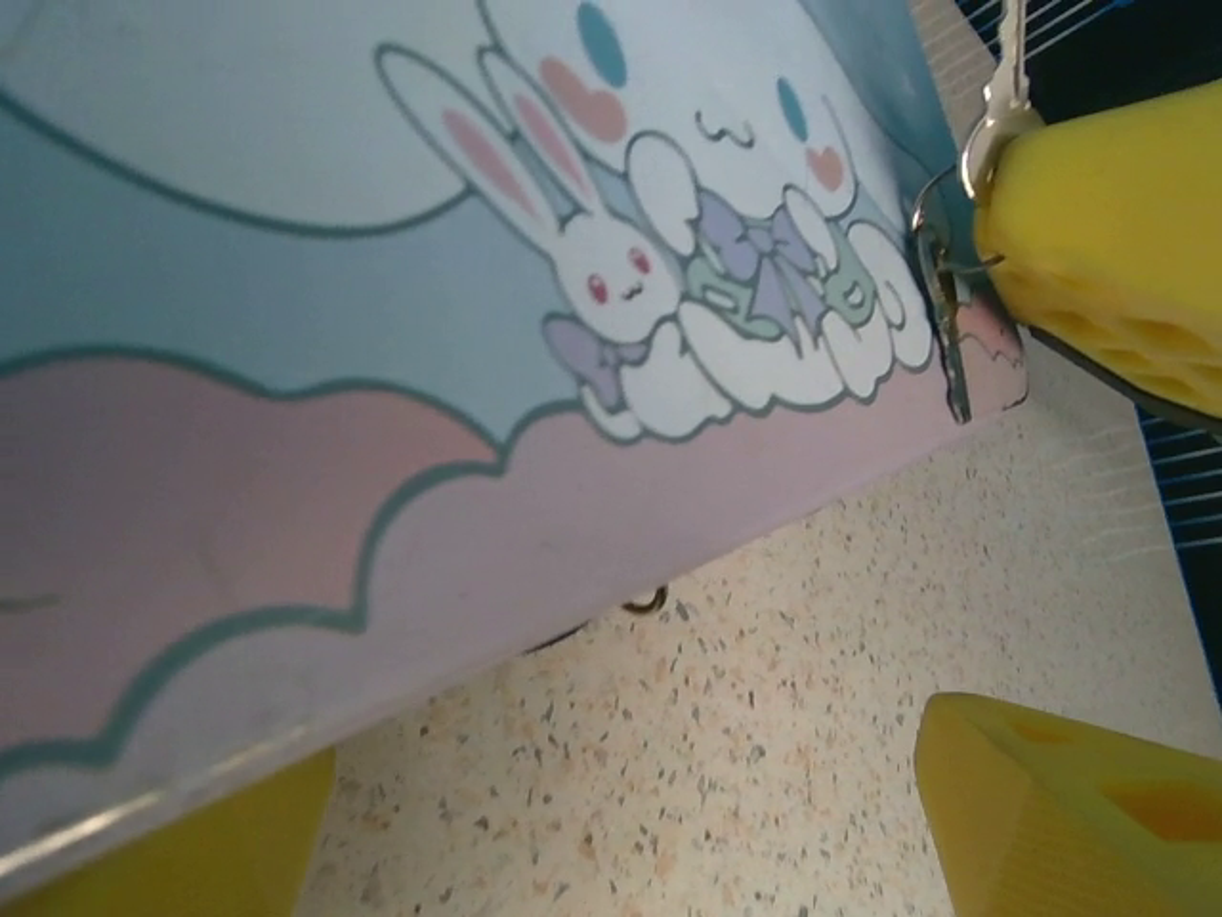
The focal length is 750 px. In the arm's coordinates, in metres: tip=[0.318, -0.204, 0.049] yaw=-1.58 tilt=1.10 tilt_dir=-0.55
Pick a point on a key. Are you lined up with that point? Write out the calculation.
Key: pixel (1012, 115)
Going straight down, the gripper lands at: (449, 737)
Offset right in the image ≈ 0.020 m
Offset up in the image ≈ 0.078 m
Image right, in the arm's axes = (cos(yaw), sin(yaw)) = (cos(-1.58), sin(-1.58)) = (-0.009, -1.000)
Image up, in the arm's axes = (-sin(yaw), cos(yaw)) = (1.000, -0.009)
Move = offset right · image right + offset up · image up = 0.020 · (-0.009, -1.000) + 0.078 · (1.000, -0.009) = (0.078, -0.021) m
Target = tip + move = (0.318, -0.204) + (0.078, -0.021) = (0.396, -0.225) m
Length of the move = √(0.078² + (-0.021)²) = 0.081 m
Lined up (within 0.02 m)? 0.081 ≥ 0.02, so no
